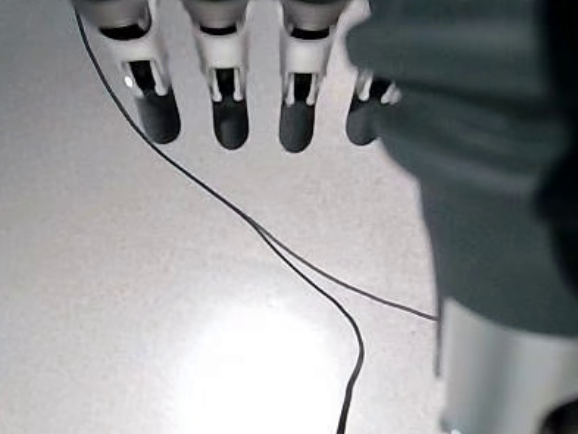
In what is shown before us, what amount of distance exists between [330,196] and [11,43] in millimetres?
728

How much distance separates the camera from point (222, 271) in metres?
0.66

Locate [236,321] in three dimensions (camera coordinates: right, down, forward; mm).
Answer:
(-76, 148, 627)

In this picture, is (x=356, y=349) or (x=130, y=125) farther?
(x=130, y=125)

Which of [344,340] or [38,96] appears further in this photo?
[38,96]

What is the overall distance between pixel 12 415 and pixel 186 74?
0.63 meters

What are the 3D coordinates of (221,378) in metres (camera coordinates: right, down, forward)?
(-0.095, 0.225, 0.601)

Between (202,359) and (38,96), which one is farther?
(38,96)

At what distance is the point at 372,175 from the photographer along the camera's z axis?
0.65 metres

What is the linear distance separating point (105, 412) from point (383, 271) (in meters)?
0.45

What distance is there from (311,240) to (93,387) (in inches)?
15.67

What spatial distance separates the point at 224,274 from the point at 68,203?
0.32 metres

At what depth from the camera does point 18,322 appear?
2.341ft

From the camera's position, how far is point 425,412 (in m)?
0.53

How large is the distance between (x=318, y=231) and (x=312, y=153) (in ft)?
0.39

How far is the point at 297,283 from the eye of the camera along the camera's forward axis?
62.7cm

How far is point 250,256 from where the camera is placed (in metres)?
0.66

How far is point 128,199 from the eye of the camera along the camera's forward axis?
74.3 centimetres

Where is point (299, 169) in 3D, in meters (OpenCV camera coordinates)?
(0.014, -0.068, 0.688)

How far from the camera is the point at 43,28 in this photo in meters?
0.92

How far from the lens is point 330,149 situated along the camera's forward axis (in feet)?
2.25
